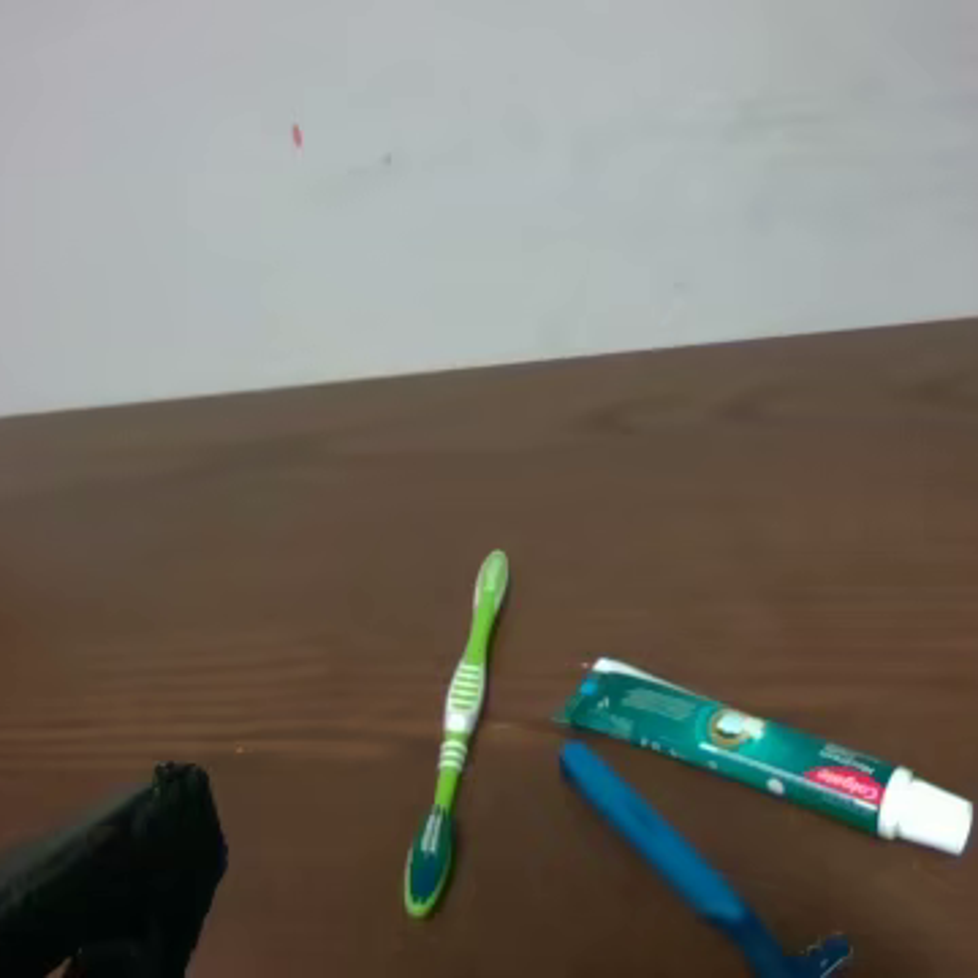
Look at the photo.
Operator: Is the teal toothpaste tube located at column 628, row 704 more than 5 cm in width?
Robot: nope
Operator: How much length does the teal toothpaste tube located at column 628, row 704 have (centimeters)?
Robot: 13.9 cm
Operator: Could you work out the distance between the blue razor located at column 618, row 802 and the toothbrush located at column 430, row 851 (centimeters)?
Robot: 6.0 cm
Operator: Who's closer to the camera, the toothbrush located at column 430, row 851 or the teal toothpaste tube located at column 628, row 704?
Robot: the toothbrush
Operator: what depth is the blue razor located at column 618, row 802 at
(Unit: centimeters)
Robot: 27.8 cm
